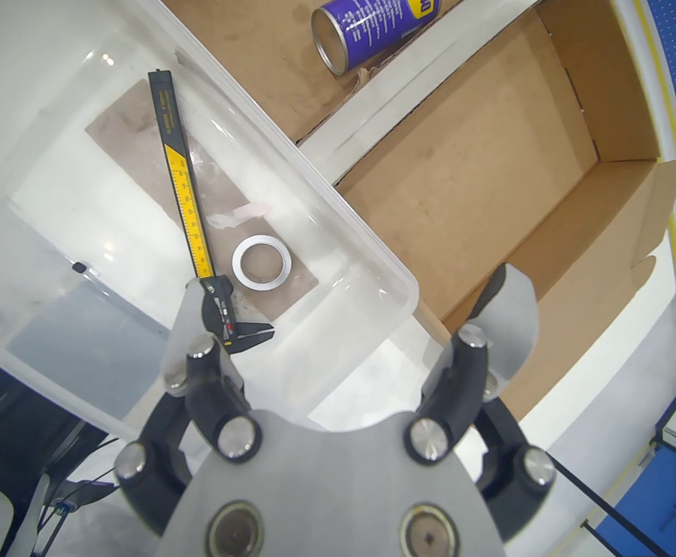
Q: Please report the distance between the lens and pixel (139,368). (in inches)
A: The distance from the camera to pixel (139,368) is 7.2 in.
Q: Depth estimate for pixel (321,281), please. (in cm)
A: Pixel (321,281) has a depth from the camera of 25.2 cm.
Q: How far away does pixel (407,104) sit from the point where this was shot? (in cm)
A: The distance from the camera to pixel (407,104) is 16.8 cm.
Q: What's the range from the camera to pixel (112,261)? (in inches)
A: The estimated depth of pixel (112,261) from the camera is 7.9 in.
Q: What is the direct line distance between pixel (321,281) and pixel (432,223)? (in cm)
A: Pixel (321,281) and pixel (432,223) are 13.1 cm apart.
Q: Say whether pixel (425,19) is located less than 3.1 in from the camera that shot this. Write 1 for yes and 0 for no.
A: 0
